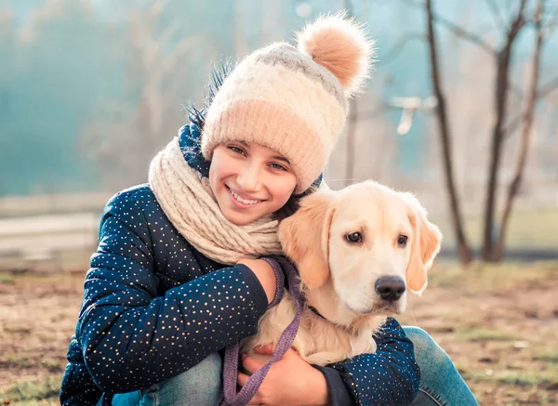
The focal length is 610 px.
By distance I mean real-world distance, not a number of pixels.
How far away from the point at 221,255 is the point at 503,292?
17.7ft

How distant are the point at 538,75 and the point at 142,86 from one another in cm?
2177

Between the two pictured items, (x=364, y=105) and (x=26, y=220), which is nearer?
(x=26, y=220)

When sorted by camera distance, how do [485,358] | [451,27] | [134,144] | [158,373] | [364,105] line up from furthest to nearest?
[364,105], [134,144], [451,27], [485,358], [158,373]

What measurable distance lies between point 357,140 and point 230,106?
31.8 meters

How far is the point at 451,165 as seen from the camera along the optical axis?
29.9ft

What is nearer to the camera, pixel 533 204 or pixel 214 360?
pixel 214 360

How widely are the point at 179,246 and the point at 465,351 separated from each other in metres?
2.84

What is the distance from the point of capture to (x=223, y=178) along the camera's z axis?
207 centimetres

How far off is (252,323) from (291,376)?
226 mm

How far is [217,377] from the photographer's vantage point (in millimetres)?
1882

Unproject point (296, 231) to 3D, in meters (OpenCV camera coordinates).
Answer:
(0.06, 0.10, 2.13)

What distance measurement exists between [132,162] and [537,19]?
20290 millimetres

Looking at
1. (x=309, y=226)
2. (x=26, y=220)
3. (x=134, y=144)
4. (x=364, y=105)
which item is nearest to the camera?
(x=309, y=226)

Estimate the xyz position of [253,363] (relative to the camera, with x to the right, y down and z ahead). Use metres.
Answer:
(-0.09, 0.54, 2.03)

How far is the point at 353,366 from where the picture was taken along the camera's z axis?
2.04m

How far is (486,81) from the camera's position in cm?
4112

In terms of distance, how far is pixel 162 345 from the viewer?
67.7 inches

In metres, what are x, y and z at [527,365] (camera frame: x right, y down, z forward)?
(1.61, 1.05, 3.92)

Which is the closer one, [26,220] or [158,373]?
[158,373]

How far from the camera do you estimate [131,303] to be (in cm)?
179

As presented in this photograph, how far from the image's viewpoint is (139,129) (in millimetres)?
26562

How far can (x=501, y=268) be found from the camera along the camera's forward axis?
825 cm
